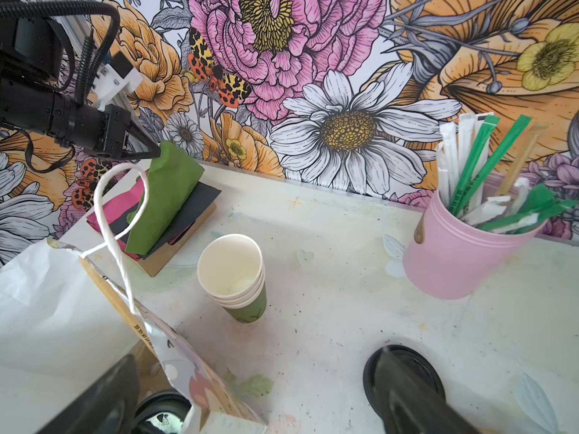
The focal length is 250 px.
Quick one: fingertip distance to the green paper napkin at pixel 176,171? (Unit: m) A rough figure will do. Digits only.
0.45

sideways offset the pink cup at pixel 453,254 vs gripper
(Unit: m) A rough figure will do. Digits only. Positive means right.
+0.26

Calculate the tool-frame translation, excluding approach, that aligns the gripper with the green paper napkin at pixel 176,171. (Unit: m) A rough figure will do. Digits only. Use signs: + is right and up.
[-0.15, -0.04]

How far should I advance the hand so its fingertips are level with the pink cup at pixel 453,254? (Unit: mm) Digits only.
205

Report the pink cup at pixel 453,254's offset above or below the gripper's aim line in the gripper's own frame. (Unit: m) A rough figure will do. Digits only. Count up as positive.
-0.09

